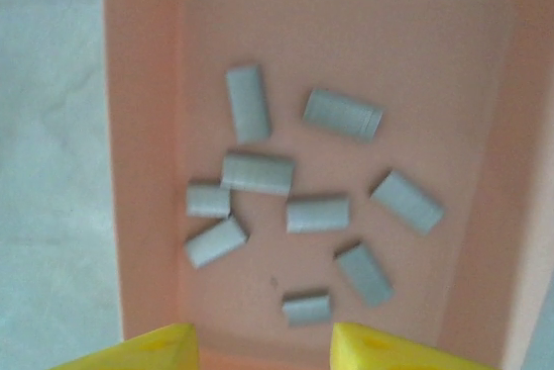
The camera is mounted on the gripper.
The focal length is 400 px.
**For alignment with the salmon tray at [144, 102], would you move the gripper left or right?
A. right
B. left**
B

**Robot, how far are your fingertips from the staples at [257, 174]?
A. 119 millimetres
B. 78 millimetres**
B

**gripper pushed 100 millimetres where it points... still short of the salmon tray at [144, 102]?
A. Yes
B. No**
B

